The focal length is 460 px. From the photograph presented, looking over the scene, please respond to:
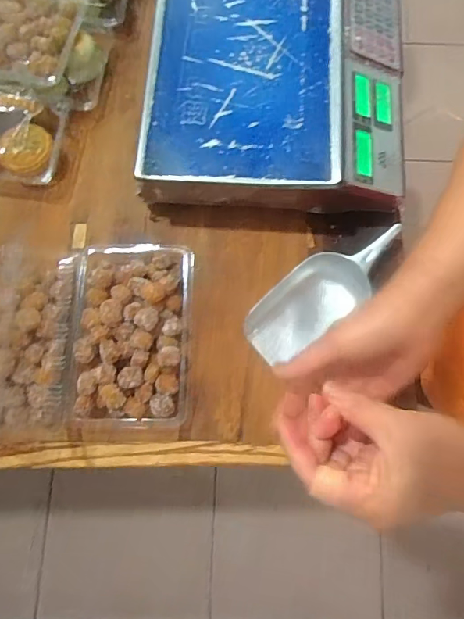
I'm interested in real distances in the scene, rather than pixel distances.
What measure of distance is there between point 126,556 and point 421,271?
131.0 centimetres

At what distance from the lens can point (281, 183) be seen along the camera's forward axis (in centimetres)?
49.2

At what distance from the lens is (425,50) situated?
1264 mm

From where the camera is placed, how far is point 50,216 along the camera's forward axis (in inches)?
24.00

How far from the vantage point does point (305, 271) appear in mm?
560

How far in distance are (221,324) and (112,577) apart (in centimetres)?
101.3

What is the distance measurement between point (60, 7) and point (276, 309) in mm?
463

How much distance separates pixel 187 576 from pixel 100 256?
1.024 meters

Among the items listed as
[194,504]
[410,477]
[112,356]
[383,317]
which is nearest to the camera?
[410,477]

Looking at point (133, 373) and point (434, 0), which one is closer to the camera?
point (133, 373)

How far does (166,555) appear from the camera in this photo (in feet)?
4.428

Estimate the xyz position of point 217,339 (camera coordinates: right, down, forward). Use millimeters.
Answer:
(-17, 33, 587)

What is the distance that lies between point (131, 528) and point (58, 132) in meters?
1.198

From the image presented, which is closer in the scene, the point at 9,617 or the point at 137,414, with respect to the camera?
the point at 137,414

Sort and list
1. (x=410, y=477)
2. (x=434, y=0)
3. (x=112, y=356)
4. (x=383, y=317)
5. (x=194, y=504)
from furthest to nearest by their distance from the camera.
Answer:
(x=434, y=0), (x=194, y=504), (x=112, y=356), (x=383, y=317), (x=410, y=477)

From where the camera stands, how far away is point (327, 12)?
20.09 inches

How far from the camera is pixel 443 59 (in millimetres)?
1263

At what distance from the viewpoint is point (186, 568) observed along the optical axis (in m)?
1.306

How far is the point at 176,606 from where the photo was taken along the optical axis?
1211 millimetres

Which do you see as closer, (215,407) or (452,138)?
(215,407)

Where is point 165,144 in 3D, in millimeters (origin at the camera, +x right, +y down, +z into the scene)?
(-74, -188, 499)

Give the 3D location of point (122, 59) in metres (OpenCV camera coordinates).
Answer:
(-0.157, -0.358, 0.620)

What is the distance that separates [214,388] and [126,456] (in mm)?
125
